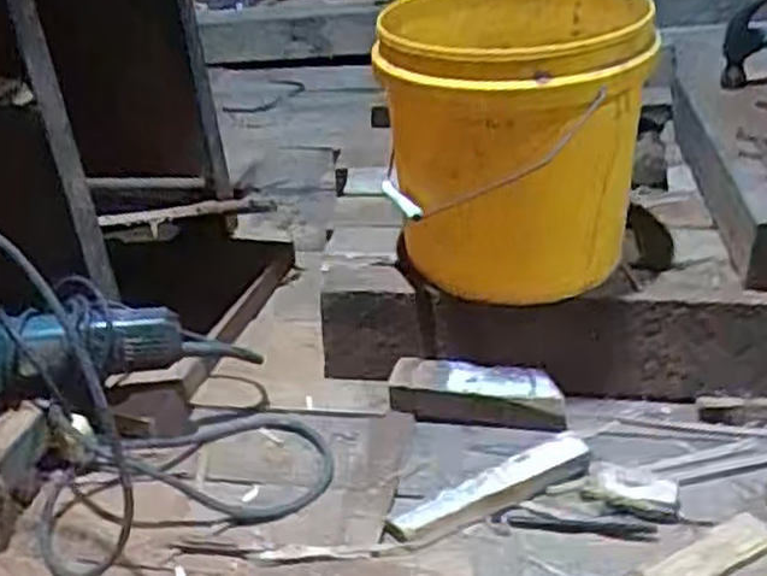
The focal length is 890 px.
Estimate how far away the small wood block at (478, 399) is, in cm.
91.9
